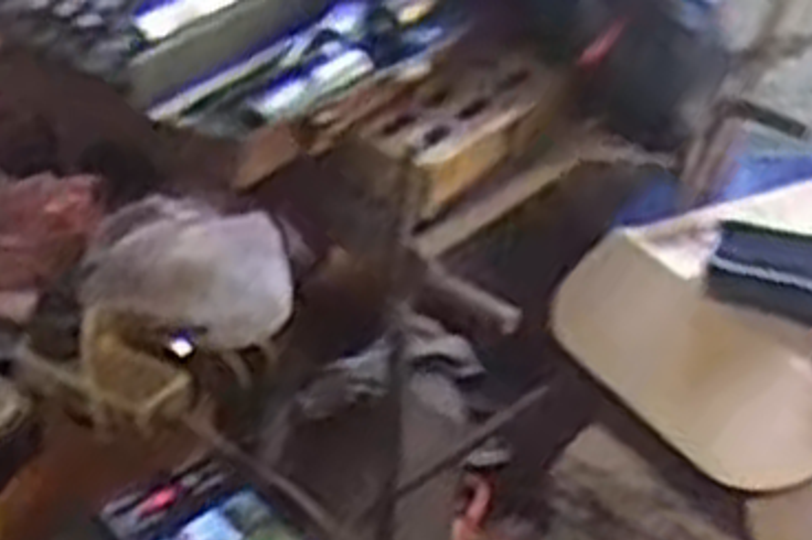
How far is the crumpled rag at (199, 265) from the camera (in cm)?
106.4
